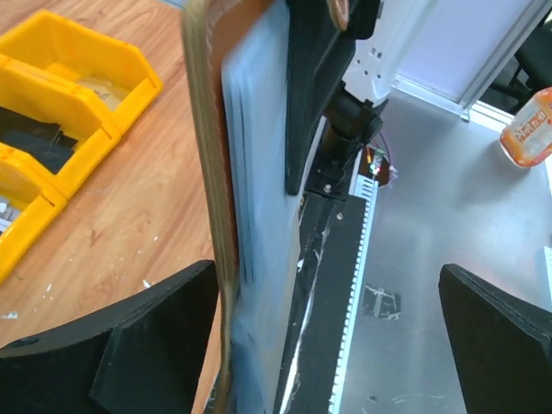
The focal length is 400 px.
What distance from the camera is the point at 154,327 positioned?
9.8cm

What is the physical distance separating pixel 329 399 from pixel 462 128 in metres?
0.63

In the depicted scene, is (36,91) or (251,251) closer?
(251,251)

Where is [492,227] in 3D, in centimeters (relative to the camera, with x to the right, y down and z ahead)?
(39.0, 3.6, 66.9)

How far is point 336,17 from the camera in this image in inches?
4.80

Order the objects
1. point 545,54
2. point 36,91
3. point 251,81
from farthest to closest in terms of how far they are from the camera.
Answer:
1. point 545,54
2. point 36,91
3. point 251,81

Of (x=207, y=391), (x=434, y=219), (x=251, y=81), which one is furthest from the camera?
(x=434, y=219)

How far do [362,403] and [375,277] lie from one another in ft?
0.57

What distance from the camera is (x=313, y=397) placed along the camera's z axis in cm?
45.6

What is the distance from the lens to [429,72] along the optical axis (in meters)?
0.83

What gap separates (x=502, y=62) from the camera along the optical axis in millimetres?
748

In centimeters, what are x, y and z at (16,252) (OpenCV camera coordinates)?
(-27.4, 4.9, 45.7)

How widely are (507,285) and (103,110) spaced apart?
65.7 cm

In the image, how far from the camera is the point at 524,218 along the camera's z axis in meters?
0.70

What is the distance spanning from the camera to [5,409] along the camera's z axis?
0.06m

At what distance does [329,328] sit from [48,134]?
0.45 m

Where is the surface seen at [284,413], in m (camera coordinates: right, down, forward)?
(0.010, 0.232, 0.441)

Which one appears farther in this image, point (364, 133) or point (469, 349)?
point (364, 133)

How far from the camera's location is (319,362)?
1.577 ft

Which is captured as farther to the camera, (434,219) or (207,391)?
(434,219)

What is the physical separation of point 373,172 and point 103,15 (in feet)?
1.83

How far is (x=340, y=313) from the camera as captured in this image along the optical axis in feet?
1.71

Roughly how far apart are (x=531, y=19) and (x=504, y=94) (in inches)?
78.23
